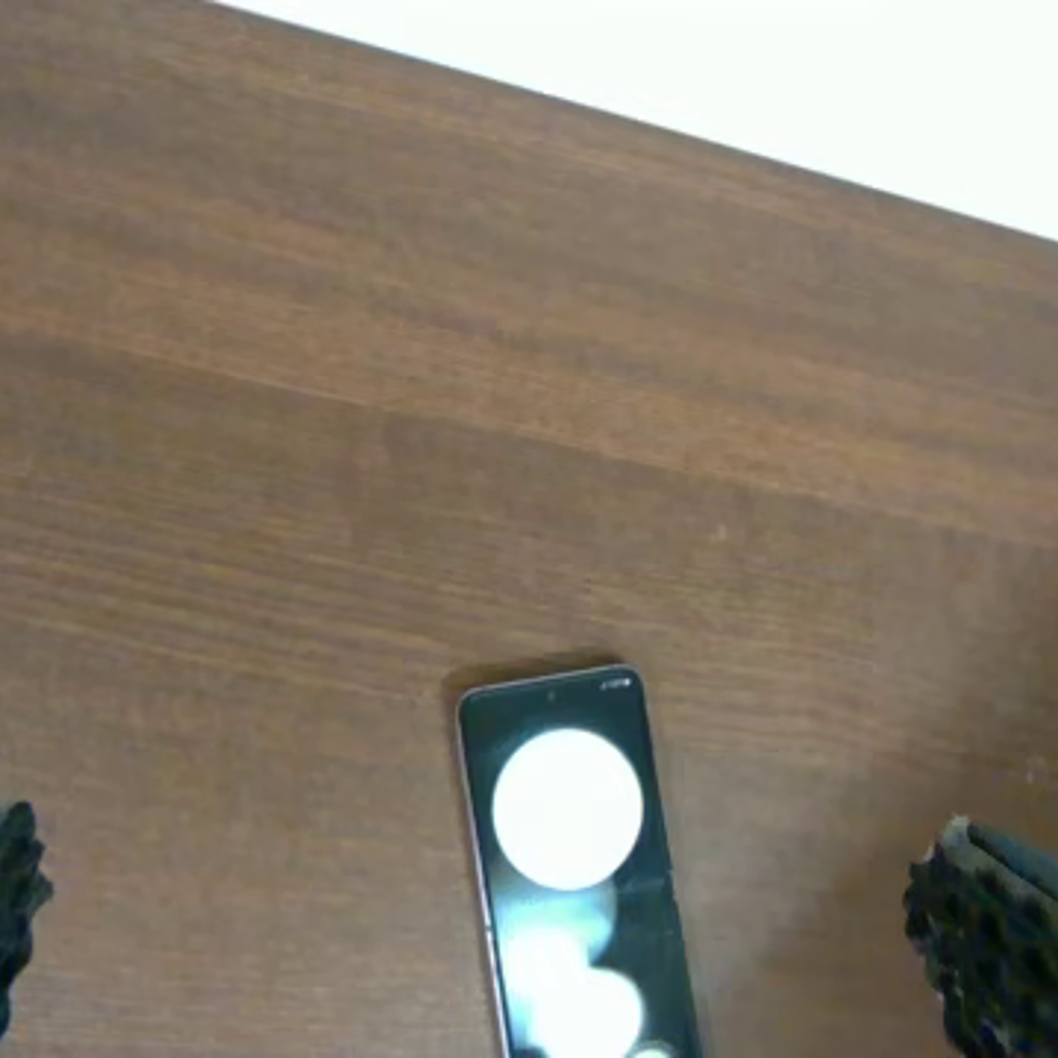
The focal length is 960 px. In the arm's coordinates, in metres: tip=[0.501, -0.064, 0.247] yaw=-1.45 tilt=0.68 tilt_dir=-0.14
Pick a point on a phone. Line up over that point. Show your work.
Phone: at (586, 938)
Spot straight below the gripper: (344, 759)
Error right in the picture: about 0.089 m
Error up in the picture: about -0.062 m
Picture right, in the arm's axes = (cos(yaw), sin(yaw)) = (cos(-1.45), sin(-1.45)) = (0.121, -0.993)
Picture up, in the arm's axes = (-sin(yaw), cos(yaw)) = (0.993, 0.121)
Move = error right * picture right + error up * picture up = 0.089 * (0.121, -0.993) + (-0.062) * (0.993, 0.121) = (-0.051, -0.096) m
Goal = tip + move = (0.501, -0.064) + (-0.051, -0.096) = (0.450, -0.160) m
Length of the move = sqrt((-0.051)^2 + (-0.096)^2) = 0.109 m
Lined up to begin with (within 0.02 m)? 0.109 >= 0.02, so no
